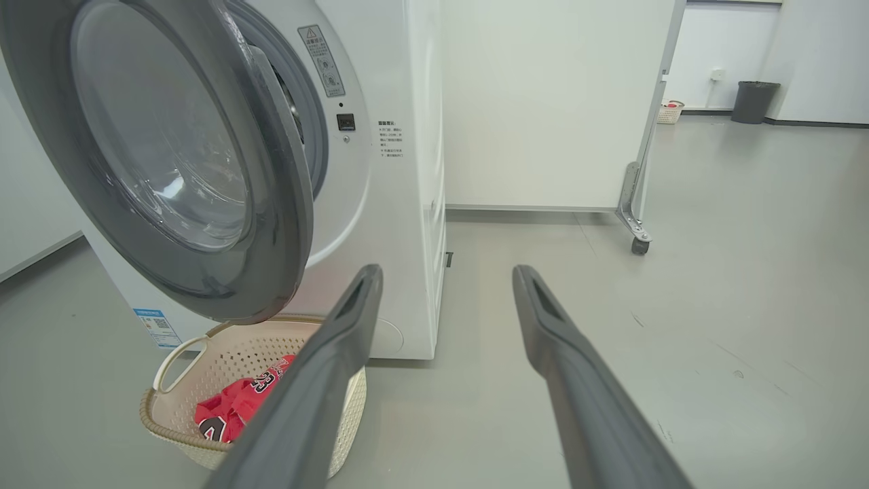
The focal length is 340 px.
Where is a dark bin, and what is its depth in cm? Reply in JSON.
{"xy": [753, 102], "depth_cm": 236.5}
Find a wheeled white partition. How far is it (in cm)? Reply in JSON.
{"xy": [635, 224], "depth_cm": 100.2}
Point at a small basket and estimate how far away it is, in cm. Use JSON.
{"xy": [671, 112], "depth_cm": 240.8}
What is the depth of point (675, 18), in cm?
79.3
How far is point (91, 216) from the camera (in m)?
0.47
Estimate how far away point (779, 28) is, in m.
2.28
